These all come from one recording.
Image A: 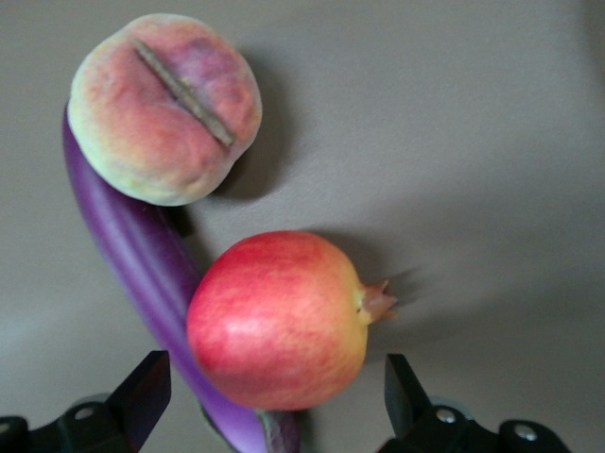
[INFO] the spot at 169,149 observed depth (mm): 144
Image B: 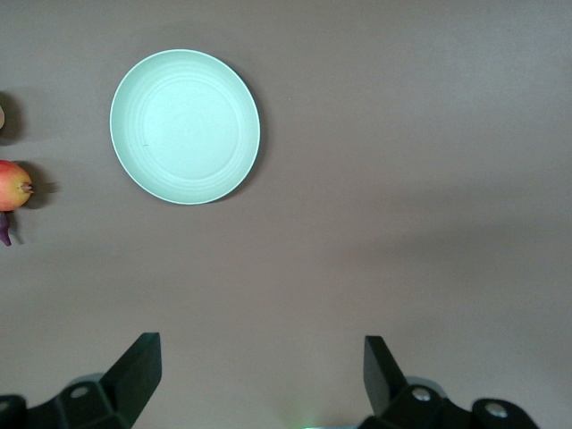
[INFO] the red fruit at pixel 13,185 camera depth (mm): 512
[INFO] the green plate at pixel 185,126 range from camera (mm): 534
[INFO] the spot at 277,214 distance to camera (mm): 569
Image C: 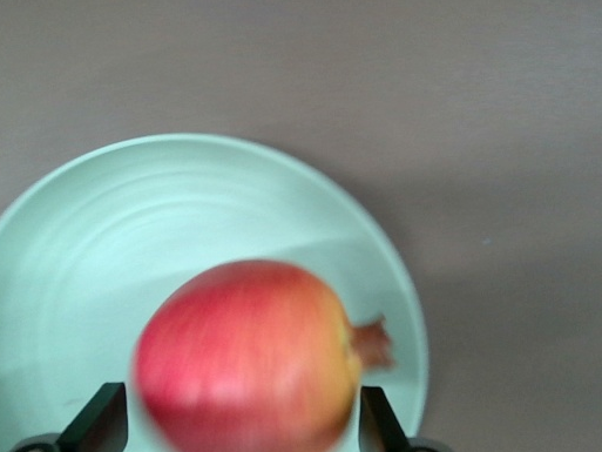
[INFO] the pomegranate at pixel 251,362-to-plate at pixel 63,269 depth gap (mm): 97
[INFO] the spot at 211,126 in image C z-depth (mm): 230
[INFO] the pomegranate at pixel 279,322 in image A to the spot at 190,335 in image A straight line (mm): 42
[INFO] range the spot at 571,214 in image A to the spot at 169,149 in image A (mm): 181
